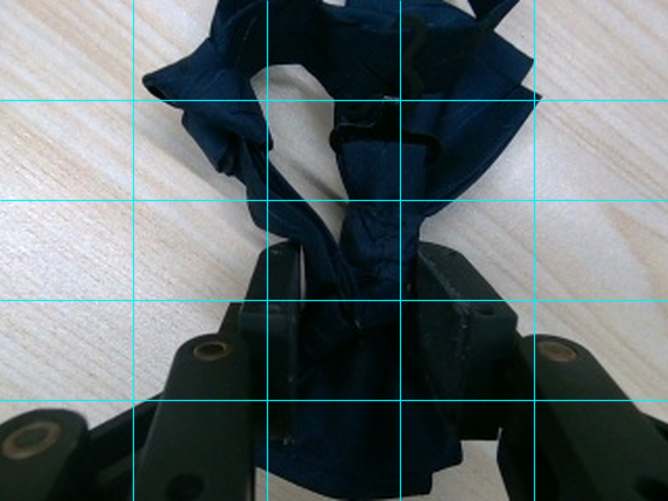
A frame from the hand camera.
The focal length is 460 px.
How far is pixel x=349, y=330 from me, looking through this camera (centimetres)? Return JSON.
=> {"estimate_cm": 9.2}
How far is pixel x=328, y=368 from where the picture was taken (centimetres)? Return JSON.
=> {"estimate_cm": 9.5}
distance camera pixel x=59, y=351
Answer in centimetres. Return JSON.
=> {"estimate_cm": 10.7}
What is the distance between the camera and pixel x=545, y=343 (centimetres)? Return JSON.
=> {"estimate_cm": 7.1}
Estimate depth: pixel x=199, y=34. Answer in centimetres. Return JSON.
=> {"estimate_cm": 10.8}
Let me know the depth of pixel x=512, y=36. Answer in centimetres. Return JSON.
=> {"estimate_cm": 11.2}
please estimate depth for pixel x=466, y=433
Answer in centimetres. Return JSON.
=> {"estimate_cm": 7.6}
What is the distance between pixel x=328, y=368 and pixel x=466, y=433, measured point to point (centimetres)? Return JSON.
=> {"estimate_cm": 3.0}
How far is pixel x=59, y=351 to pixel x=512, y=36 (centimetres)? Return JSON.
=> {"estimate_cm": 13.4}
